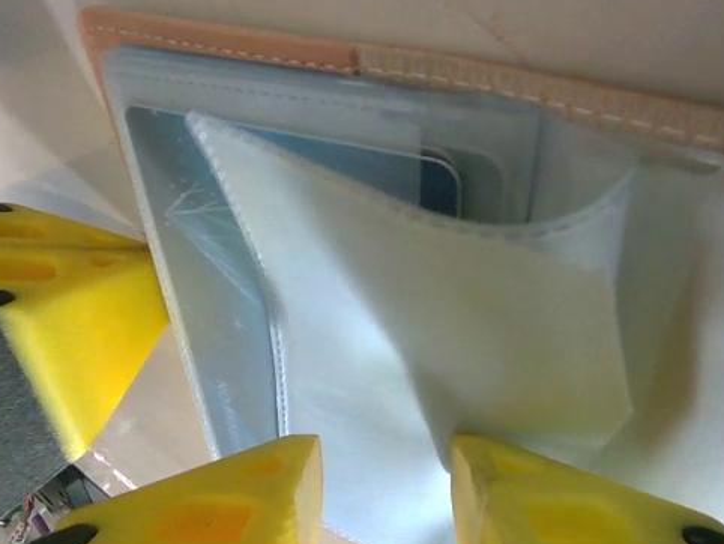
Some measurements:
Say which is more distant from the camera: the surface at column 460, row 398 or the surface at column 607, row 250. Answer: surface at column 460, row 398
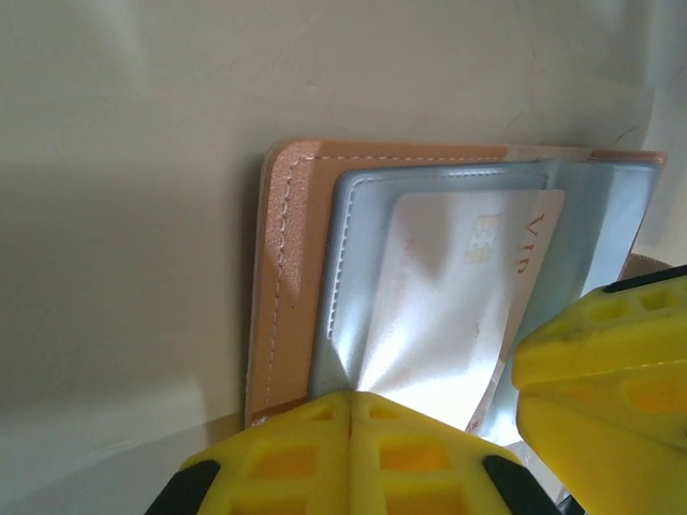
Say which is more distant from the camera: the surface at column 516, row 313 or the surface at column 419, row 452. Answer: surface at column 516, row 313
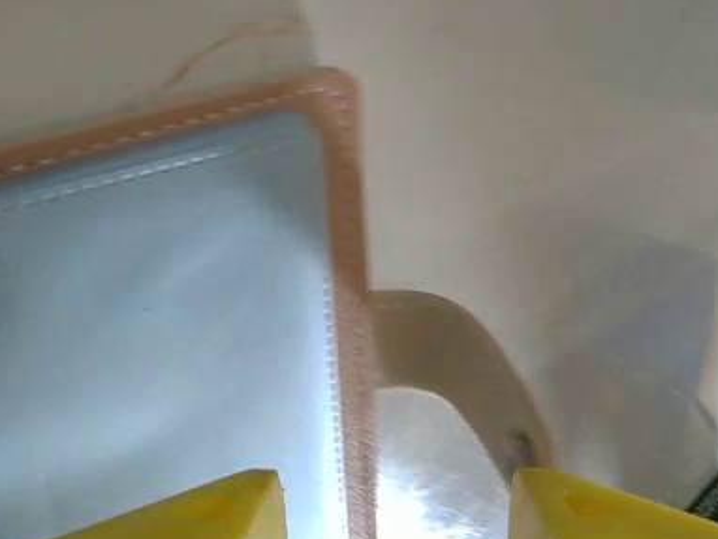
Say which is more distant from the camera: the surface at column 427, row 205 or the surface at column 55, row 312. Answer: surface at column 427, row 205
